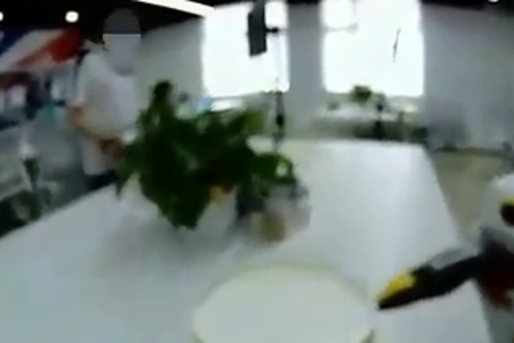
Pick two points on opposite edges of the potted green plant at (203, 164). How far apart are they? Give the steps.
Real size ≈ 31.9 cm
Edges: (132, 140), (272, 188)
Apparent size = sqrt((272 - 132)^2 + (188 - 140)^2) = 148 px
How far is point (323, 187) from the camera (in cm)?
112.8
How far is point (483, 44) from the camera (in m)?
4.150
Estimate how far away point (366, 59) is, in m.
4.964
